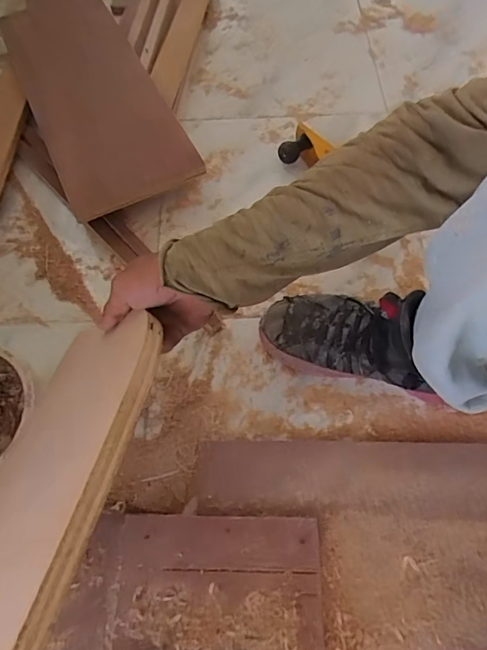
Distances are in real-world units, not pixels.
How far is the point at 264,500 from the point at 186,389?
0.167 meters

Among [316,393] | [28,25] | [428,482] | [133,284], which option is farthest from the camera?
[28,25]

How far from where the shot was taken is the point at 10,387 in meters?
0.582

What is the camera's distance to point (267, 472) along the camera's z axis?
52.9cm

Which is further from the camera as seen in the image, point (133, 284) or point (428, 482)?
point (428, 482)

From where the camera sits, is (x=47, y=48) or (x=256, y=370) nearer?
(x=256, y=370)

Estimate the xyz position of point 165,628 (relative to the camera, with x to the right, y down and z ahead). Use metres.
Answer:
(-0.076, 0.295, 0.450)

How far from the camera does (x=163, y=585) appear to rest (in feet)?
1.532

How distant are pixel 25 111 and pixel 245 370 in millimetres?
590

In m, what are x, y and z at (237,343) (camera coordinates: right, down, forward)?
(-0.009, 0.025, 0.618)

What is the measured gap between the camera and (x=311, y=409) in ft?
1.897

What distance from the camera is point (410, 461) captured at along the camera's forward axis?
0.530 metres

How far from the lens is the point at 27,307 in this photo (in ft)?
2.111

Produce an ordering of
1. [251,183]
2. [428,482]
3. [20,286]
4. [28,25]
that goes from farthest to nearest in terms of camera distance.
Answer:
[28,25] > [251,183] > [20,286] > [428,482]

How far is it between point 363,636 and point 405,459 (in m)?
0.181

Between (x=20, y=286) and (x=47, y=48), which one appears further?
(x=47, y=48)

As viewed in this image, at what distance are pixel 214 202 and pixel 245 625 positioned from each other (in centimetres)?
55.3

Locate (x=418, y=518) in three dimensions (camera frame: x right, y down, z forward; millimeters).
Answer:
(192, 212, 506)

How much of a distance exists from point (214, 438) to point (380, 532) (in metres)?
0.213

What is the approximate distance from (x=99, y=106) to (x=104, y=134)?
0.205 feet

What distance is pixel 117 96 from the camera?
74.0cm

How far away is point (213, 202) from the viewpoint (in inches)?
27.85

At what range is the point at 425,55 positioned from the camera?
0.844 metres
